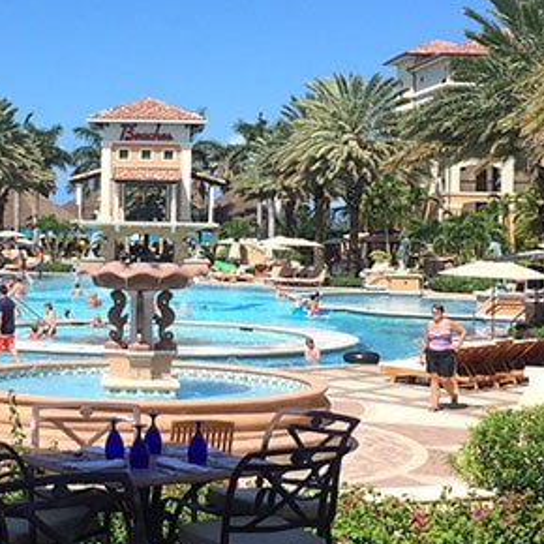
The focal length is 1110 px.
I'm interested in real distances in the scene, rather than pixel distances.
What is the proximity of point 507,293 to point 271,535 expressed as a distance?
36.2 meters

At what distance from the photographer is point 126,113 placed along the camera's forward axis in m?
71.2

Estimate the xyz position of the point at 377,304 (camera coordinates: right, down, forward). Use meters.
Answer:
(3.84, 1.17, 41.48)

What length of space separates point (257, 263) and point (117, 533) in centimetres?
5402

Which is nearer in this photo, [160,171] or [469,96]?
[469,96]

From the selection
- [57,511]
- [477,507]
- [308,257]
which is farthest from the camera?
[308,257]

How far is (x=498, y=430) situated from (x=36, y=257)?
186 ft

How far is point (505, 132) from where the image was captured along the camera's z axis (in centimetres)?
2960

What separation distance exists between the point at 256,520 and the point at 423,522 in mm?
2609

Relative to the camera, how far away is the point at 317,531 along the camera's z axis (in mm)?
7372

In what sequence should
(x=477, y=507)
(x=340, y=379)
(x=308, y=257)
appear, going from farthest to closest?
(x=308, y=257)
(x=340, y=379)
(x=477, y=507)

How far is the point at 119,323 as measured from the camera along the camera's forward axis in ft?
68.2

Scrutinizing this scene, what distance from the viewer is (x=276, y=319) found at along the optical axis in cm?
3709

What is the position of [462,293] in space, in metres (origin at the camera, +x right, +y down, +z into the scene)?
(7.57, 0.82, 45.71)

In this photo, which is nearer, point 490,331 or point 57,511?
point 57,511

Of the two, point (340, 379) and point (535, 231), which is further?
point (535, 231)

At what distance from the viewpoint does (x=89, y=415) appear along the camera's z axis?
364 inches

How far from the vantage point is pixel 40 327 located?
28.0 meters

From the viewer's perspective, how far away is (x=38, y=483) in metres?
5.33

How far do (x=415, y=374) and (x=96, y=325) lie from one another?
11122mm

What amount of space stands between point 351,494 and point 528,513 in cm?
144

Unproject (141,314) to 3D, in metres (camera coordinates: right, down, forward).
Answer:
(-2.44, 0.79, 20.74)

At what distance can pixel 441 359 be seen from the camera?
57.6 feet
